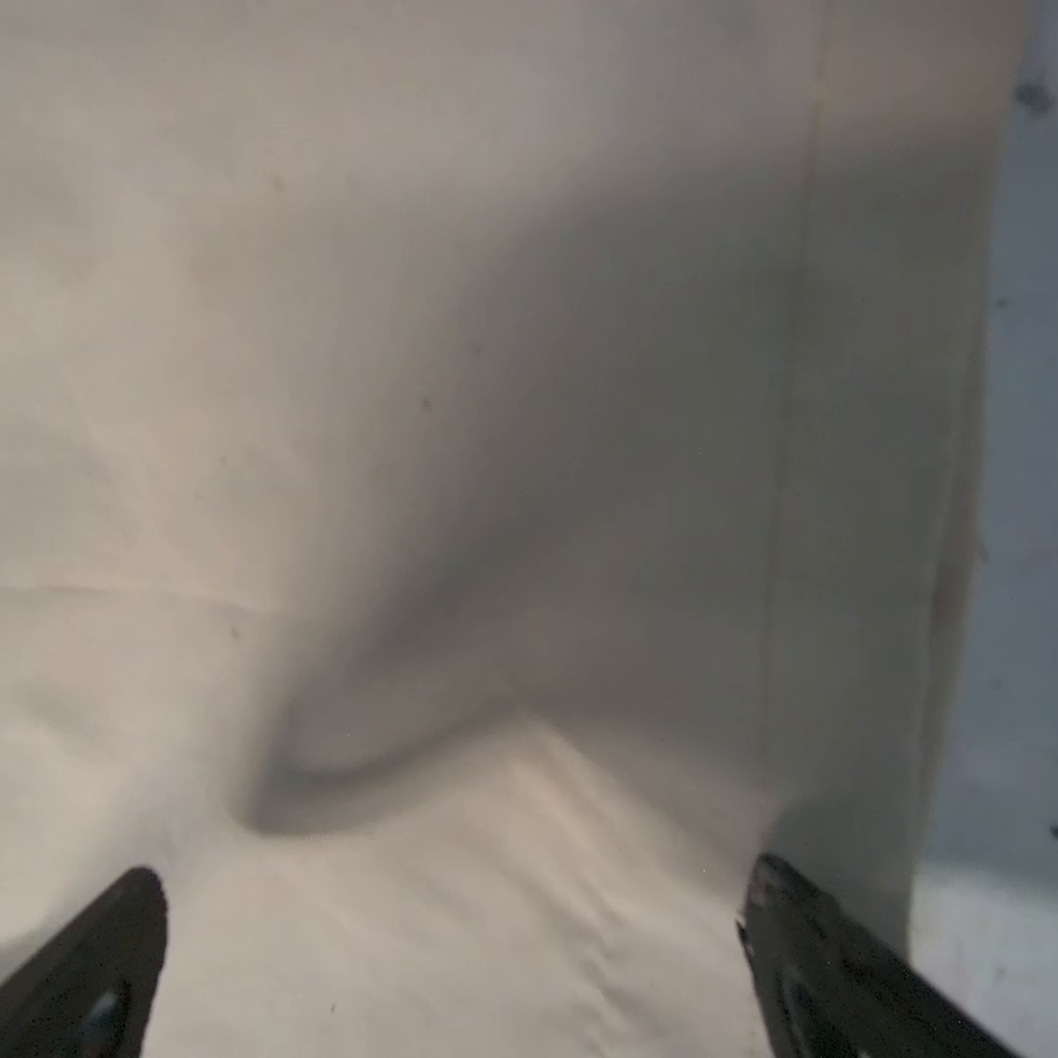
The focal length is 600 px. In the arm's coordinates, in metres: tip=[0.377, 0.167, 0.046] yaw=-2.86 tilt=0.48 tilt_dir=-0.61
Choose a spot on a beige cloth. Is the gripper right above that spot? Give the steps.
Beige cloth: at (274, 435)
Going straight down, the gripper lands at: (484, 794)
Gap right in the image ≈ -0.036 m
Gap up in the image ≈ 0.068 m
Image right, in the arm's axes = (cos(yaw), sin(yaw)) = (cos(-2.86), sin(-2.86)) = (-0.961, -0.278)
Image up, in the arm's axes = (-sin(yaw), cos(yaw)) = (0.278, -0.961)
Move = gap right × image right + gap up × image up = -0.036 × (-0.961, -0.278) + 0.068 × (0.278, -0.961) = (0.053, -0.055) m
New position = tip + move = (0.377, 0.167) + (0.053, -0.055) = (0.430, 0.112) m
Length of the move = √(0.053² + (-0.055)²) = 0.076 m
Lined up (within 0.02 m)? 0.076 ≥ 0.02, so no
